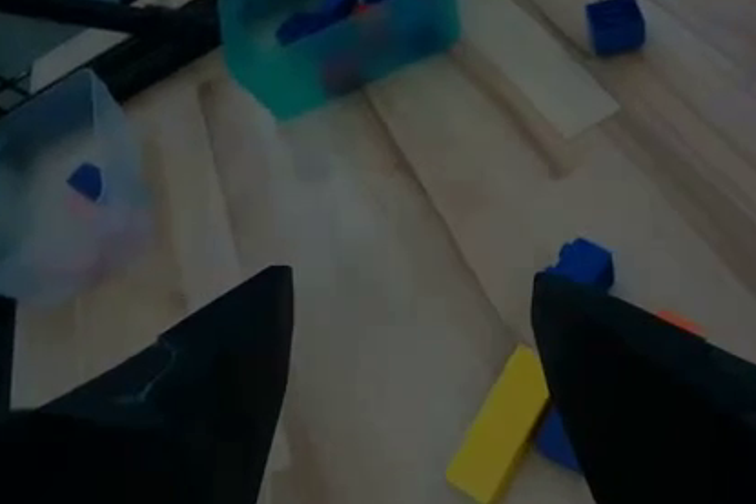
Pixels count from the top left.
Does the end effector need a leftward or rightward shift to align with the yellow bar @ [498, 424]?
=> My answer: right.
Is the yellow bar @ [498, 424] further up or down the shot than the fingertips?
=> In the shot, the yellow bar @ [498, 424] appears further down.
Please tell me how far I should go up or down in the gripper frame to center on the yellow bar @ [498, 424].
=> Move 146mm down.
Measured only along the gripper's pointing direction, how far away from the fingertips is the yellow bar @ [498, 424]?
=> Around 126mm to go.
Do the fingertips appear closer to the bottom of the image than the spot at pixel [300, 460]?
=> No.
